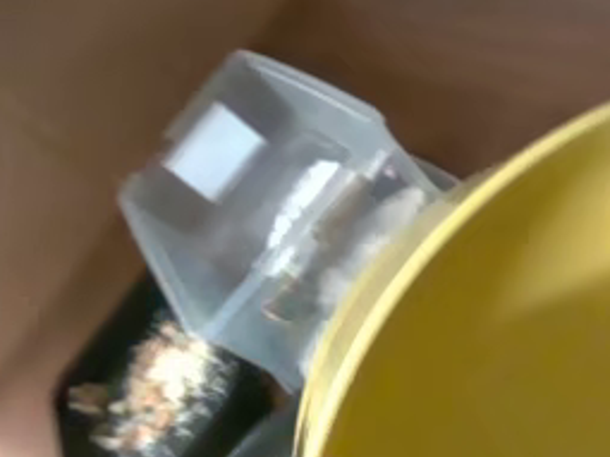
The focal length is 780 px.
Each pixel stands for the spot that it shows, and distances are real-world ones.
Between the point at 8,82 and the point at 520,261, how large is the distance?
937 millimetres

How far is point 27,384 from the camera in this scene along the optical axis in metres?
0.942

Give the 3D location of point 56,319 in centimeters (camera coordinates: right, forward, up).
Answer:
(-32.0, 99.3, -11.7)

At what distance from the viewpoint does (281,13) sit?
3.431ft

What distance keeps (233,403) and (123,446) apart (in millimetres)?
144

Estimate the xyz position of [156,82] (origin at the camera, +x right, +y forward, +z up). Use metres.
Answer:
(-0.199, 1.036, 0.196)

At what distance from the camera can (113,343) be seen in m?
0.778

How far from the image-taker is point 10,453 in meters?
0.861

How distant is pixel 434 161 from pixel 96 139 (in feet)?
1.873

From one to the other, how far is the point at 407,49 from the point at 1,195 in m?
0.565

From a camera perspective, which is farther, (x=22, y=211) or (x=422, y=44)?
(x=22, y=211)

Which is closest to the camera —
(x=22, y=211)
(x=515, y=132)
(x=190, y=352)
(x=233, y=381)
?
(x=515, y=132)

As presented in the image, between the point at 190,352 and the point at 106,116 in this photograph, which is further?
the point at 106,116

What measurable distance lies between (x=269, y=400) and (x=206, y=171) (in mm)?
280

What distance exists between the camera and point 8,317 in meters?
1.043

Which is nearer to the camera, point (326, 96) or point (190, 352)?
point (326, 96)

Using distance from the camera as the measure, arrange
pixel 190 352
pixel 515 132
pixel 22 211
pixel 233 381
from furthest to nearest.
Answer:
pixel 22 211 > pixel 190 352 > pixel 233 381 > pixel 515 132

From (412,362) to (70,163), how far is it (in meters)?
0.957

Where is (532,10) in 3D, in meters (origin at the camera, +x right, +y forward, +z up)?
(0.182, 0.620, 0.175)

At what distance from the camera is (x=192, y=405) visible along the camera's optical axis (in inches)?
25.17

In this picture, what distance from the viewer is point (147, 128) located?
1049mm

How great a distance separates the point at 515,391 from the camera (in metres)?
0.130

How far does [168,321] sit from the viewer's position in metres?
0.760
